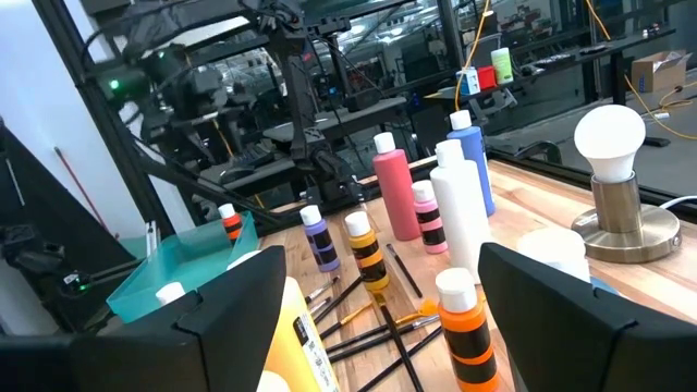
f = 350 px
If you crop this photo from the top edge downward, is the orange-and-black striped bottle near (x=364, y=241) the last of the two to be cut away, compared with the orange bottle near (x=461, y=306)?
no
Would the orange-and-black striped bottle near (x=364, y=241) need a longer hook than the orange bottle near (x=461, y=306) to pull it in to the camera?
yes
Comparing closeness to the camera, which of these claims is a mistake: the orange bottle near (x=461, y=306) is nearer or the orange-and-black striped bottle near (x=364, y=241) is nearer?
the orange-and-black striped bottle is nearer
